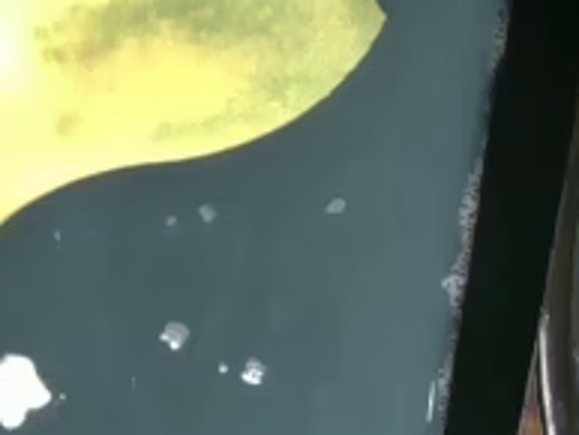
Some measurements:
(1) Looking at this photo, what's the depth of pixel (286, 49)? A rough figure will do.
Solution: about 8 in
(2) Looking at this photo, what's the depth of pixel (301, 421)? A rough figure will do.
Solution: about 10 in
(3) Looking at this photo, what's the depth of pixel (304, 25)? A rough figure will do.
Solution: about 8 in
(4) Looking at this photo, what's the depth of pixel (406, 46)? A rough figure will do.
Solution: about 9 in
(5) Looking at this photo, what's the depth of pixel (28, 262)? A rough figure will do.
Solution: about 9 in
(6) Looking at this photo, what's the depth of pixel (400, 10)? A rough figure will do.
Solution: about 9 in
